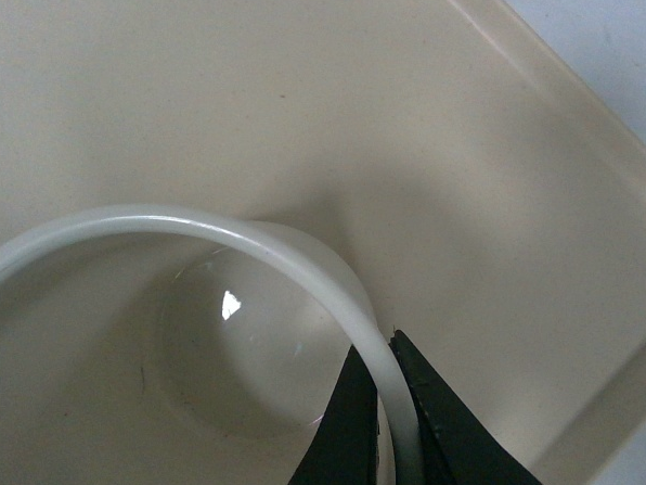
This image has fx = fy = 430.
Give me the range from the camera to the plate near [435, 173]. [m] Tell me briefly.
About 0.175 m from the camera.
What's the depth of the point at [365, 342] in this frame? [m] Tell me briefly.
0.075 m.
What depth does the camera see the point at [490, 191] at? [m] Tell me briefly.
Looks like 0.176 m.
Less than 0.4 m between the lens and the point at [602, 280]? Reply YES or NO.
YES
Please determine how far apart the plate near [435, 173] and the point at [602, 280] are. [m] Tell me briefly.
Around 0.083 m, point to point.
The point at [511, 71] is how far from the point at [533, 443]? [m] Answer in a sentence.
They're about 0.153 m apart.
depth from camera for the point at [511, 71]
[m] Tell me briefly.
Maybe 0.179 m.
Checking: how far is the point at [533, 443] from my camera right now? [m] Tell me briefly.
Roughly 0.171 m from the viewpoint.
